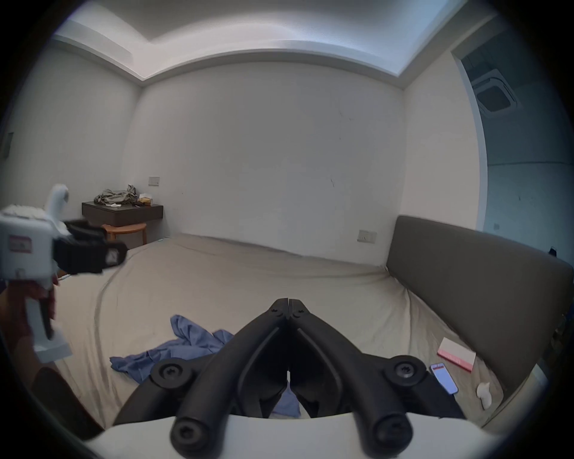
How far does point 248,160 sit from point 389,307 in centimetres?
148.0

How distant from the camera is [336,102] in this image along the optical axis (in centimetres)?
121.4

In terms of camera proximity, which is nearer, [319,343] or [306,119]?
[319,343]

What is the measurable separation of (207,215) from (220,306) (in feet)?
3.472

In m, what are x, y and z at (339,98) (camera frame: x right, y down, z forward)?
(0.484, -1.200, 1.204)

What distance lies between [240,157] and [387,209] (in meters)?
1.377

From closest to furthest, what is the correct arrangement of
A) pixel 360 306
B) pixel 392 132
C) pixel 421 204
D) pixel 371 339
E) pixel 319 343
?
pixel 319 343 → pixel 371 339 → pixel 360 306 → pixel 421 204 → pixel 392 132

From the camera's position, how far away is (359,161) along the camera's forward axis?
1.300 m

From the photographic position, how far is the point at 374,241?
1405mm

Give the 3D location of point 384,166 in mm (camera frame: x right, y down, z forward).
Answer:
(875, -565, 1288)

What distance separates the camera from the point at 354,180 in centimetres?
133.2

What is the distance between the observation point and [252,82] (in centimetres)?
121.4

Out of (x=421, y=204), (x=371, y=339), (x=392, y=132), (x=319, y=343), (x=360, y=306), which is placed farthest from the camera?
(x=392, y=132)

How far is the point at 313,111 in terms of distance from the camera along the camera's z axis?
49.10 inches

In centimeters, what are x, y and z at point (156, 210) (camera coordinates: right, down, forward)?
(-131.0, -19.6, 138.0)

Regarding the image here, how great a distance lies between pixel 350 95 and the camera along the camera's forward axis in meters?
1.188

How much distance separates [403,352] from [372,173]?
52.38 inches

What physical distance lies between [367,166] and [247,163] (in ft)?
3.400

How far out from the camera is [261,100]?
125.1cm

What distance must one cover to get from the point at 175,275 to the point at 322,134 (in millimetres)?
1477

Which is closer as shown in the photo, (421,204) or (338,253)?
(421,204)

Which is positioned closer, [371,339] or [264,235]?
[371,339]

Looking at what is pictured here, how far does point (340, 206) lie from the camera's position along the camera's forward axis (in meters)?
1.378
